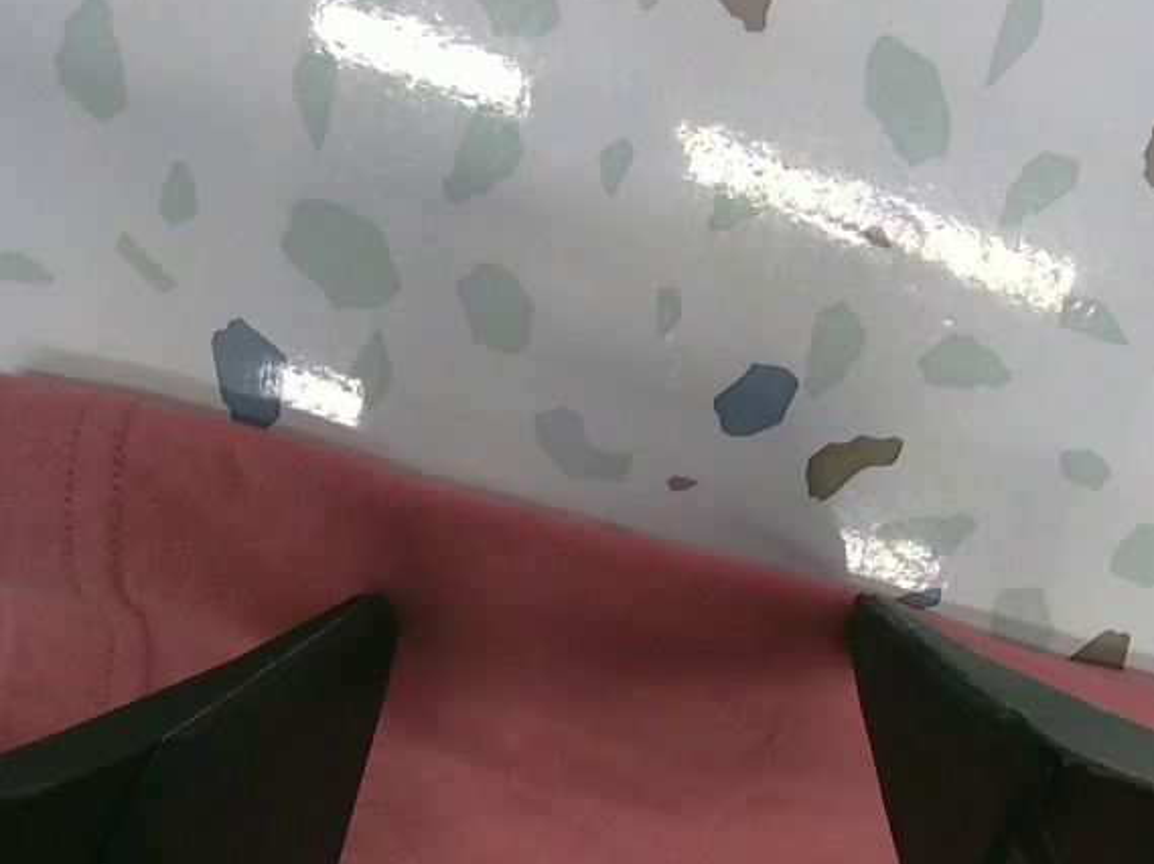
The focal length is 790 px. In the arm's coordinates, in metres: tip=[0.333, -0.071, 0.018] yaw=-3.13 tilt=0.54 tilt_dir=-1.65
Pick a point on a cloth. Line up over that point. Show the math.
Cloth: pixel (619, 763)
Spot straight below the gripper: (618, 608)
Gap right in the picture ≈ 0.001 m
Gap up in the picture ≈ -0.035 m
Picture right, in the arm's axes = (cos(yaw), sin(yaw)) = (cos(-3.13), sin(-3.13)) = (-1.000, -0.012)
Picture up, in the arm's axes = (-sin(yaw), cos(yaw)) = (0.012, -1.000)
Move = gap right × picture right + gap up × picture up = 0.001 × (-1.000, -0.012) + (-0.035) × (0.012, -1.000) = (-0.001, 0.035) m
Target = tip + move = (0.333, -0.071) + (-0.001, 0.035) = (0.332, -0.036) m
Length of the move = √((-0.001)² + 0.035²) = 0.035 m
Already lined up (within 0.02 m)? 0.035 ≥ 0.02, so no
